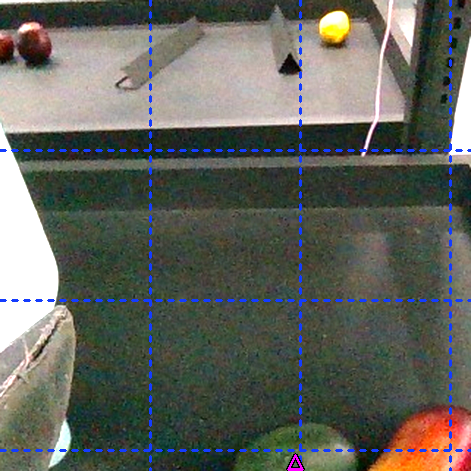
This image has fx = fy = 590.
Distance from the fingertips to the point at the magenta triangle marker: 40.2 centimetres.
